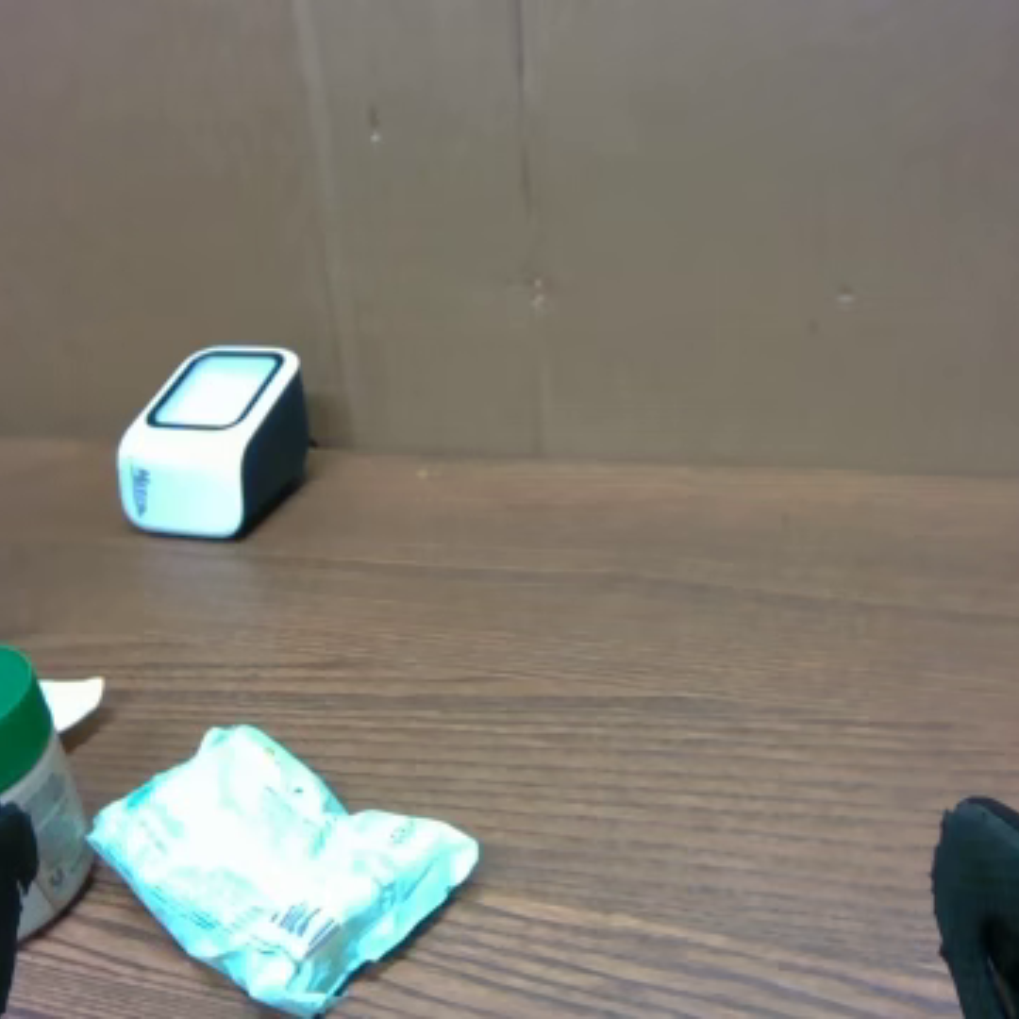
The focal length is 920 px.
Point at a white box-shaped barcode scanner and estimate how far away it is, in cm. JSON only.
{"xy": [213, 442], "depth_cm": 55.6}
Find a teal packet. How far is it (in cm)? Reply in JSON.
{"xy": [284, 881], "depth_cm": 29.6}
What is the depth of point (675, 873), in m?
0.32
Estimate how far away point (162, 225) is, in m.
0.66
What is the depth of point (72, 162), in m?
0.66
